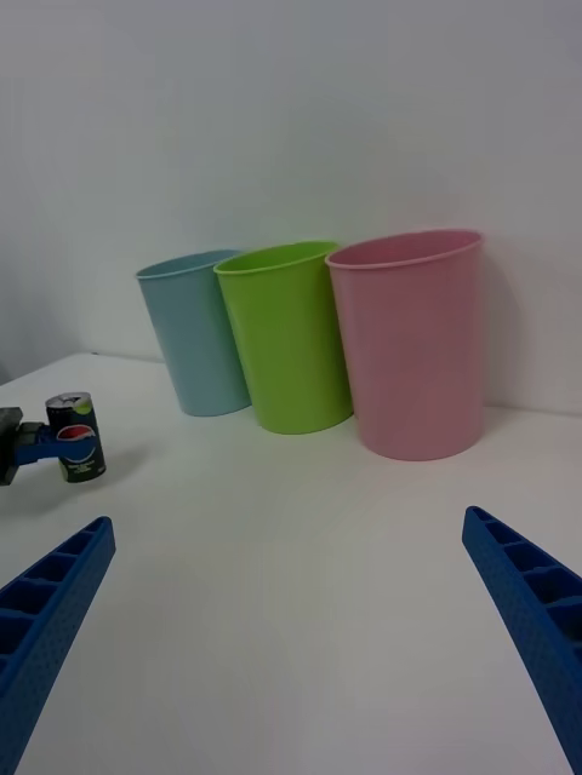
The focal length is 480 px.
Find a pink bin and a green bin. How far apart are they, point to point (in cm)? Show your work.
Pink bin: pixel (411, 327), depth: about 43.2 cm
Green bin: pixel (284, 319), depth: about 52.9 cm
Gap in the image plane: about 11.8 cm
Depth gap = 52.9 - 43.2 = 9.7 cm
Distance = sqrt(gap in the image plane^2 + depth gap^2) = sqrt(11.8^2 + 9.7^2) = 15.3 cm
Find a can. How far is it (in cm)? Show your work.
Position in the image: (66, 415)
Opposite edges: (66, 392), (86, 481)
Span in the image = sqrt((86 - 66)^2 + (481 - 392)^2) = 91 px
Physical span: about 11.3 cm
Depth = focal length * physical span / span in the image = 480 * 11.3 / 91 = 59.6 cm
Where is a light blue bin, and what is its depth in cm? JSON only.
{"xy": [187, 310], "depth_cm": 62.3}
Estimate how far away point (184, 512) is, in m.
0.500
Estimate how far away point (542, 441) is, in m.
0.488
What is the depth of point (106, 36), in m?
0.661
